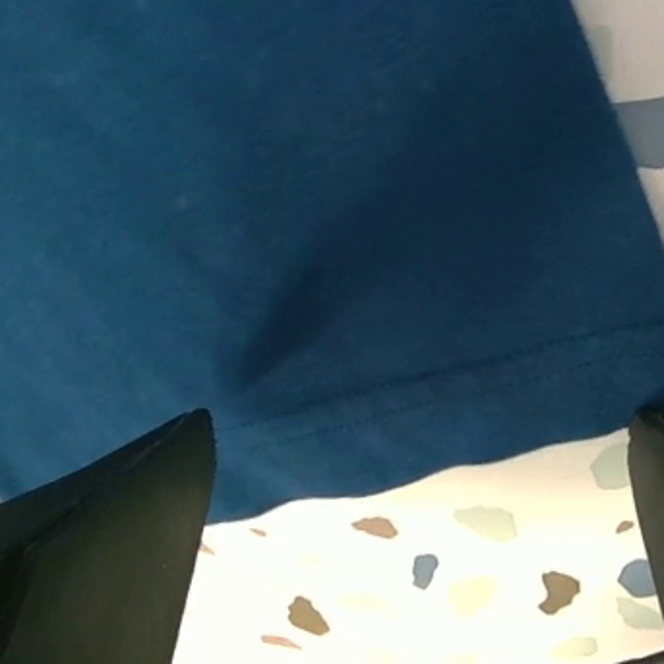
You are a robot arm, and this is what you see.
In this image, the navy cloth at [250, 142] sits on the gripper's left.
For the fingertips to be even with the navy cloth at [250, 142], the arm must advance 21 millimetres.
